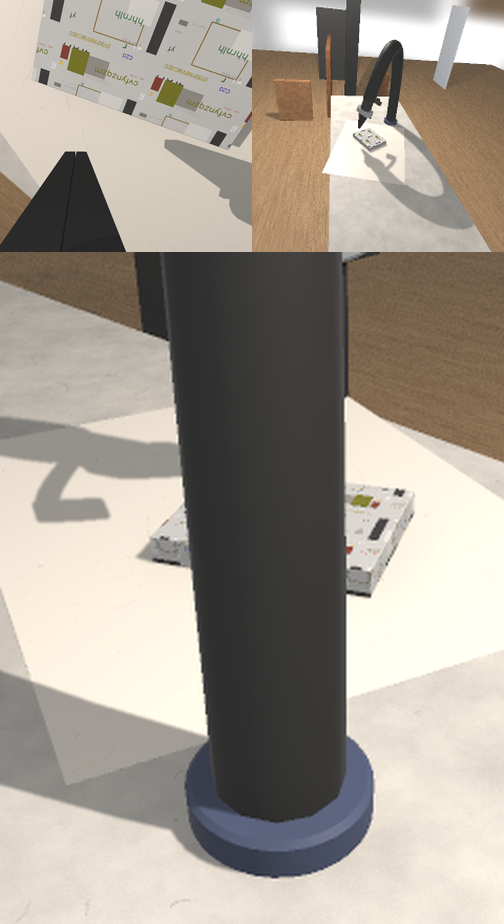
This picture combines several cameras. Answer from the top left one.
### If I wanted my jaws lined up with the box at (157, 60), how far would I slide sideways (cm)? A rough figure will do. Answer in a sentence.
Lining my fingers up with the box at (157, 60) takes a sideways move of 5 cm right.

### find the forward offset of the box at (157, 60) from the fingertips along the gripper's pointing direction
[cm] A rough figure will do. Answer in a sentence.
Along where the gripper points, the separation between its tips and the box at (157, 60) is 5 cm.

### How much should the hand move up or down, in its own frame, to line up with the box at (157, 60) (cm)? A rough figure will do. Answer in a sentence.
In end-effector coordinates, the vertical delta from the gripper's pointing axis to the box at (157, 60) is 4 cm up.

